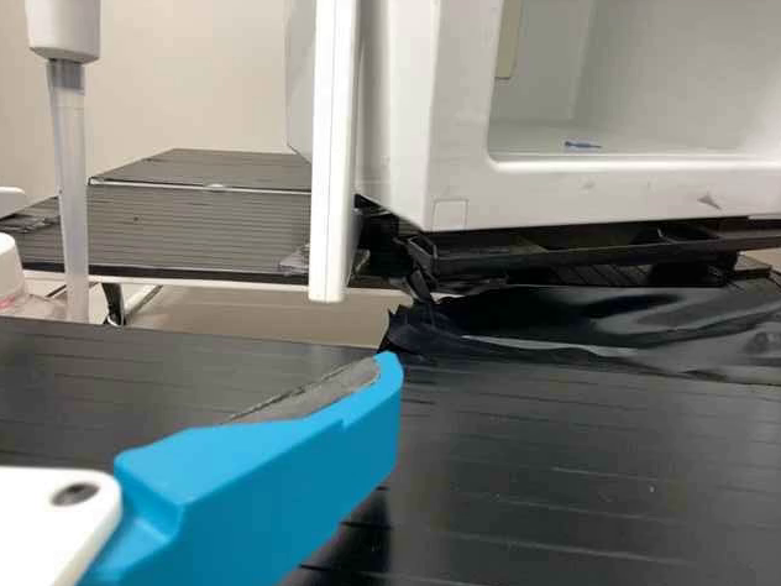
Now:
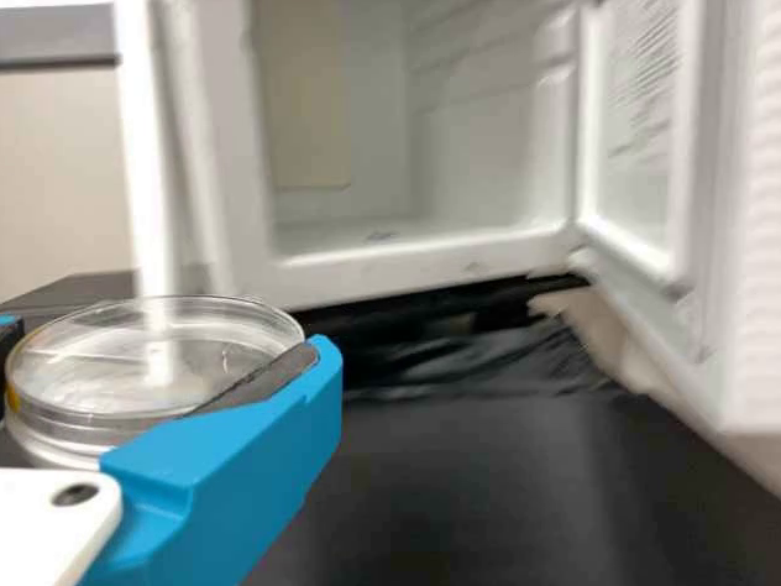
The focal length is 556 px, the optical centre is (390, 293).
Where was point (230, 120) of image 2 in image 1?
out of view
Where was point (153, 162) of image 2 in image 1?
[349, 23]
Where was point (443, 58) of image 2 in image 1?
out of view
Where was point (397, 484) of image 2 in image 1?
[680, 485]
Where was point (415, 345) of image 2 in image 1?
[608, 291]
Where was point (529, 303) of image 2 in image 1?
[744, 257]
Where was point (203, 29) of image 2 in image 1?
out of view
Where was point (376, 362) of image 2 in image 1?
[562, 305]
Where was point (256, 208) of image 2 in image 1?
[476, 97]
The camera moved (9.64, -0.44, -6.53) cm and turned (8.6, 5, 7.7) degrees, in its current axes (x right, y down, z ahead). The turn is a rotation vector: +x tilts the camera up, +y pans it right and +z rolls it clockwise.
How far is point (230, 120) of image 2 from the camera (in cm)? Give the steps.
In image 1: out of view, so can't triangulate
Estimated depth ≈ 35.3 cm
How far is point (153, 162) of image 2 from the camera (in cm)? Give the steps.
In image 1: (349, 23)
Lens distortion: small
Corrected for the turn = (349, 23) rotated by (-8.6, -5, -7.7) degrees = (275, 128)
Parallax in x = 275 − 153 = 122 px
Pixels from centre = 275 − 390 = -115 px
Depth = (focal length × move right − pixels from centre × move ahead) ÷ parallax = (556 × 9.64 − (-115) × (-6.53)) ÷ 122 = (5359.84 − 750.95) ÷ 122 = 4608.89 ÷ 122 = 37.8 cm
